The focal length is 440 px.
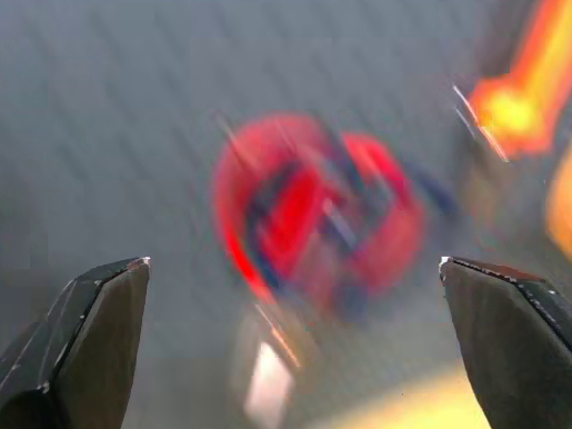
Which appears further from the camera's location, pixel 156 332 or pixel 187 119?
pixel 156 332

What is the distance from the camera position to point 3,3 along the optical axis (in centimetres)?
15.5

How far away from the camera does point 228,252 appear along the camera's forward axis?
24.3cm

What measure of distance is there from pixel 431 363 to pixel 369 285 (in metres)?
0.142

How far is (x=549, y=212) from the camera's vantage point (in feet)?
1.184

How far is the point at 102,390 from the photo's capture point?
7.3 cm

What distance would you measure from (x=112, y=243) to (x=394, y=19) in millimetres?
181

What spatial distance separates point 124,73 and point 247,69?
0.055 metres

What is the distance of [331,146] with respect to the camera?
0.243 metres

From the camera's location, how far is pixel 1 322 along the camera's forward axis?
0.204 m

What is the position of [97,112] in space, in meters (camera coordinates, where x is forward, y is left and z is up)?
(0.185, 0.081, 0.044)

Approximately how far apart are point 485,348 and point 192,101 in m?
0.159

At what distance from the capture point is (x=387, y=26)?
228 mm

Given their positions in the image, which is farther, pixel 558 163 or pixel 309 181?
pixel 558 163

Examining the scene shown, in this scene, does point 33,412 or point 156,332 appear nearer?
point 33,412

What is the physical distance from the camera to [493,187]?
31.8 centimetres

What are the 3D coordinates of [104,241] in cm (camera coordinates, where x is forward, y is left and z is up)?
(20.9, 8.8, -1.3)

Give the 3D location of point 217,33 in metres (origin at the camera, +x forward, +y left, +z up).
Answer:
(0.192, 0.030, 0.079)

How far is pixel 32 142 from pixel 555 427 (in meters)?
0.196

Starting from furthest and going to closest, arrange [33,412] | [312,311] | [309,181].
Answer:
[312,311] → [309,181] → [33,412]

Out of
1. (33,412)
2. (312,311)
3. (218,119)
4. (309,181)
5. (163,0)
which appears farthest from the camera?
(312,311)

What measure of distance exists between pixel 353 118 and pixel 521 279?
171 mm

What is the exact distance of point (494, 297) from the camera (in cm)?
8.7
